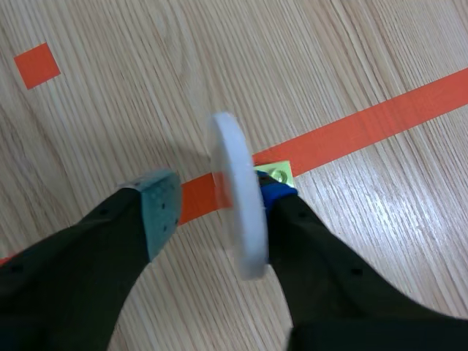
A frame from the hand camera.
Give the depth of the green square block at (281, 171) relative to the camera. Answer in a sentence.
The z-distance from the camera to the green square block at (281, 171) is 159 mm.

